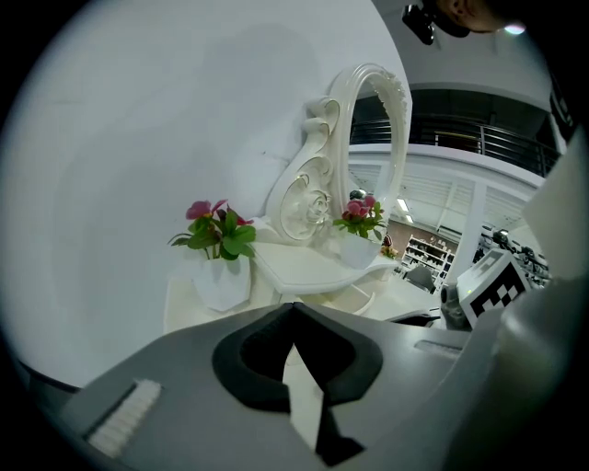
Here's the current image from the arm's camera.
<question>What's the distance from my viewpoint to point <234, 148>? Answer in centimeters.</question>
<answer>Point <234, 148> sits about 19.3 centimeters away.</answer>
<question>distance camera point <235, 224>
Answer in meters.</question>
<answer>0.152 meters or so.</answer>
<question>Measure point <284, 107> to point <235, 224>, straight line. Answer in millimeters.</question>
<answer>Around 245 millimeters.</answer>
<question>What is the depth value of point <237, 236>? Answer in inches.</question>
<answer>About 6.1 inches from the camera.</answer>
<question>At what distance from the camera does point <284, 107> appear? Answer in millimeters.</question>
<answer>210 millimeters from the camera.</answer>
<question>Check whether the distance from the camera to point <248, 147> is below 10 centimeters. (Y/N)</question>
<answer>N</answer>
